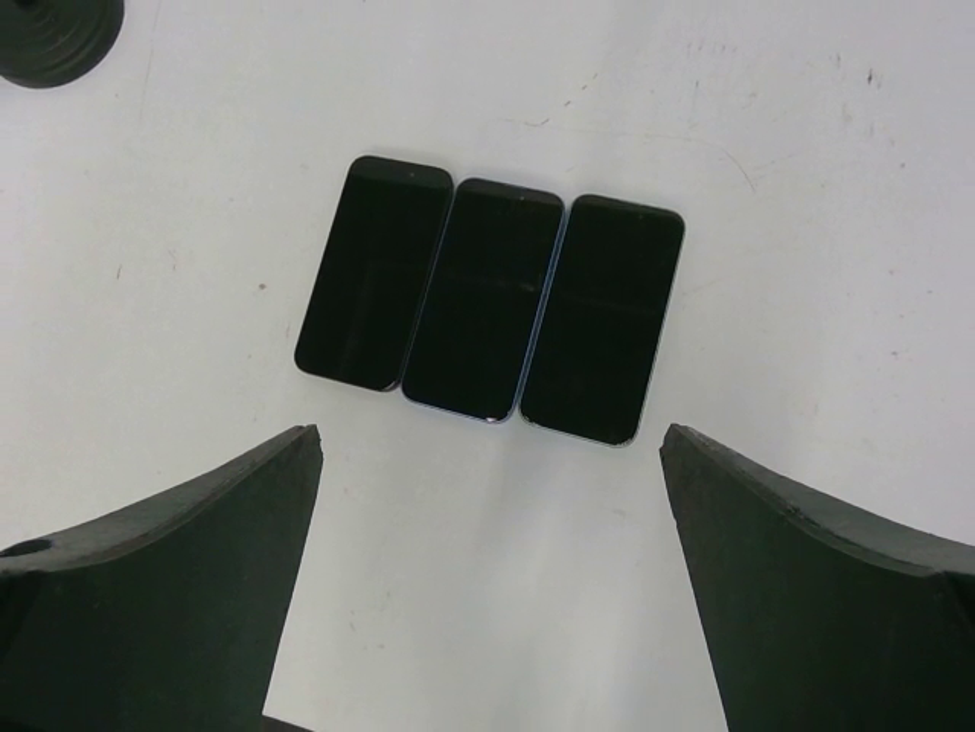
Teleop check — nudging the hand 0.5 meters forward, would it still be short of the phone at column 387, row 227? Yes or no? no
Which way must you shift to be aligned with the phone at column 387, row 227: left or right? left
